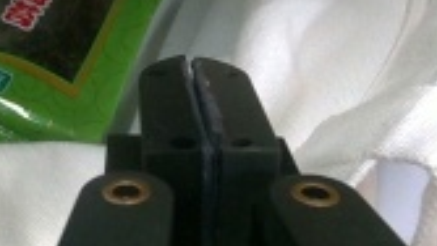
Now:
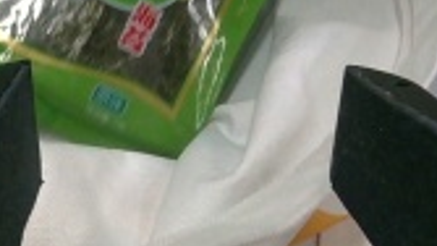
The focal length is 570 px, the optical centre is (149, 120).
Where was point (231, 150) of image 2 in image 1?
hidden
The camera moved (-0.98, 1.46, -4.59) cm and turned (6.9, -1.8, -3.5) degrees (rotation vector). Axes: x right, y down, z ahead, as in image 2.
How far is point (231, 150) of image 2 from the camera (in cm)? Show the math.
Same point in image 1: hidden, so can't triangulate
Depth by eye ≈ 18.5 cm
